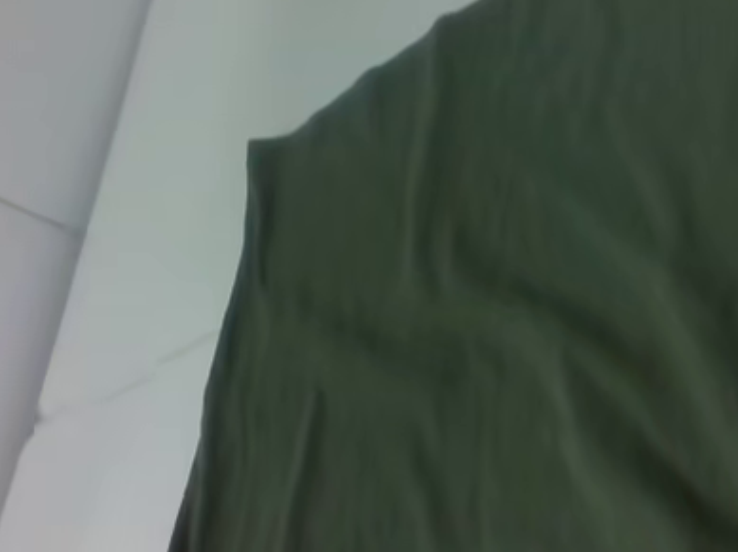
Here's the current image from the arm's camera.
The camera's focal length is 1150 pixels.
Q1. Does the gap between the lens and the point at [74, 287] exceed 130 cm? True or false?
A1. false

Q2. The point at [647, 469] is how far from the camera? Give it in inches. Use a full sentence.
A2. The point at [647, 469] appears at a camera distance of 15.7 in.

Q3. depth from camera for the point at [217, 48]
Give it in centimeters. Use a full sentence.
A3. In camera coordinates, the point at [217, 48] has a depth of 96.8 cm.

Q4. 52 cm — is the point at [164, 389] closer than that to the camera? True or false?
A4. false

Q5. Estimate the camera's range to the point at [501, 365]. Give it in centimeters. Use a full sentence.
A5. Measured from the camera, the point at [501, 365] is 49.2 cm away.

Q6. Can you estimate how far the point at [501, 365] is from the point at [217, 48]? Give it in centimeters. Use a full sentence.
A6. The vector from the point at [217, 48] to the point at [501, 365] has a length of 56.0 cm.

